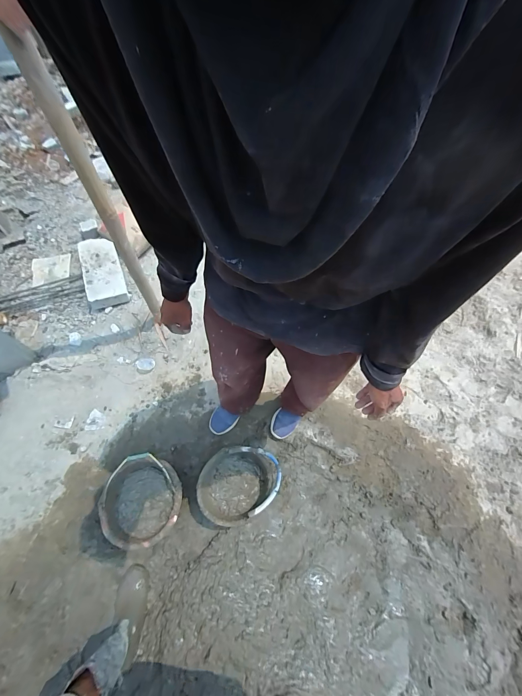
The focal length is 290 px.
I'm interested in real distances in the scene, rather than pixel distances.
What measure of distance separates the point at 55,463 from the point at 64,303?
861 millimetres

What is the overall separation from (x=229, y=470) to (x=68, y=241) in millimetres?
1680

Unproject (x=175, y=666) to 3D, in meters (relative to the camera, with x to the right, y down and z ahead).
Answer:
(-0.269, 1.000, 0.911)

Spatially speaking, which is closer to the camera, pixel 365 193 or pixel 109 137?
pixel 365 193

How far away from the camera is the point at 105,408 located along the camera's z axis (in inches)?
51.67

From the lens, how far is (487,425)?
1.359m

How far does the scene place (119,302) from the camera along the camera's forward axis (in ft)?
5.202

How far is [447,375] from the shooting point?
1.460m

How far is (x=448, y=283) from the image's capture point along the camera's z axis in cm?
35.6

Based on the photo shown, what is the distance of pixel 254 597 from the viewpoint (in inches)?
41.03

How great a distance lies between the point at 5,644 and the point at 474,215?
159.1 centimetres

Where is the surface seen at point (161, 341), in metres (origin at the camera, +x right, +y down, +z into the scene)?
(-0.516, -0.034, 1.500)

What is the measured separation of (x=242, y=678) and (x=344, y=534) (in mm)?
559

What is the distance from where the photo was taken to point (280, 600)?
3.436 ft

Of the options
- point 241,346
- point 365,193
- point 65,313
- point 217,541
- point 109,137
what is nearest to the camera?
point 365,193

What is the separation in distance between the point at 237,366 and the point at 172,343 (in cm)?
80.9

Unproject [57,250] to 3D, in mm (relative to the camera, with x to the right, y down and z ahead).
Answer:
(-1236, -594, 1761)

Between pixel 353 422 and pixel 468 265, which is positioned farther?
pixel 353 422

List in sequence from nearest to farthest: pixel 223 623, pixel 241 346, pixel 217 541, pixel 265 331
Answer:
pixel 265 331 < pixel 241 346 < pixel 223 623 < pixel 217 541

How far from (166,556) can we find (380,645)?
82.4 cm

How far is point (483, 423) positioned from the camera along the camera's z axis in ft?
4.433

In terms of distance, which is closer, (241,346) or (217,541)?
(241,346)

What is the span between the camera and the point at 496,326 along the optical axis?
162.2 cm
